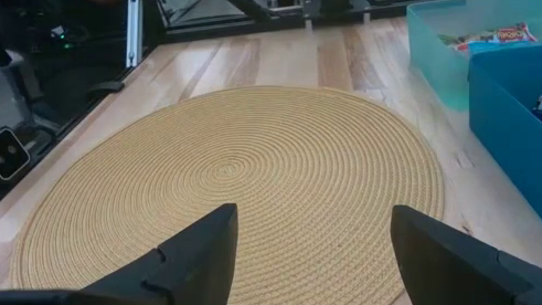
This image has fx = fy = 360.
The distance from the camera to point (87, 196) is 34.1 centimeters.
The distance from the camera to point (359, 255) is 23.8 centimeters.
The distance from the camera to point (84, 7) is 76.4 centimeters.
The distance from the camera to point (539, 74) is 32.1 centimeters.
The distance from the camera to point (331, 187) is 29.9 centimeters.
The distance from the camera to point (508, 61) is 31.7 centimeters.
